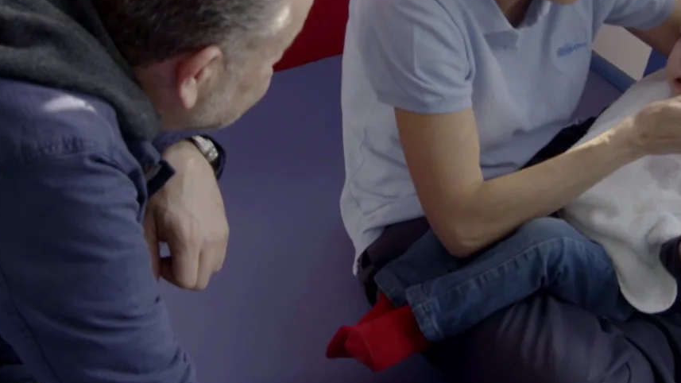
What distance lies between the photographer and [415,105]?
1724 mm

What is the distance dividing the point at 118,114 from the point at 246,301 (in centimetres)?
105

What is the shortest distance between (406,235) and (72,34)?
0.93 meters

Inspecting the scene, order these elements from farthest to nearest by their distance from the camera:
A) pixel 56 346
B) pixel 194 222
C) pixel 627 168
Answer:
pixel 627 168 → pixel 194 222 → pixel 56 346

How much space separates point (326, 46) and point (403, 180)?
107 cm

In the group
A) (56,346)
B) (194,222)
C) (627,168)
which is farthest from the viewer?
(627,168)

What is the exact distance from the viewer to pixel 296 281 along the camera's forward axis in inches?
88.2

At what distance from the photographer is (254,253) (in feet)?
7.59

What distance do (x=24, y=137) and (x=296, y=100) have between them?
5.67ft

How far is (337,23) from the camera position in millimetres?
2939

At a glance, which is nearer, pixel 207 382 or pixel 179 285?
pixel 179 285

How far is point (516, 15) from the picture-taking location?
1.85 metres

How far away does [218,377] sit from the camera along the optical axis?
2028 millimetres

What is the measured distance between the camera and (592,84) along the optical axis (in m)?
2.78

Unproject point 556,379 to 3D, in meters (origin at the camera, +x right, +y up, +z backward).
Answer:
(0.32, -0.27, -1.76)

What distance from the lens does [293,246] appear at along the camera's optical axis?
2.33 meters

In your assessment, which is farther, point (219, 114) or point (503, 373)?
point (503, 373)

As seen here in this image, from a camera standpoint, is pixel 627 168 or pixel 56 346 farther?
pixel 627 168

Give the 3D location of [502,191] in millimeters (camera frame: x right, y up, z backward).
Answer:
(240, 1, -1764)

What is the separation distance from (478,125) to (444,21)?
0.25m

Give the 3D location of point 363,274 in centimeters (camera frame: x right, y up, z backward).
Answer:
(4, -14, -202)

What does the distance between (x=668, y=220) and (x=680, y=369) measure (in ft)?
0.77

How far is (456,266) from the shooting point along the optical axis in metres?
1.85
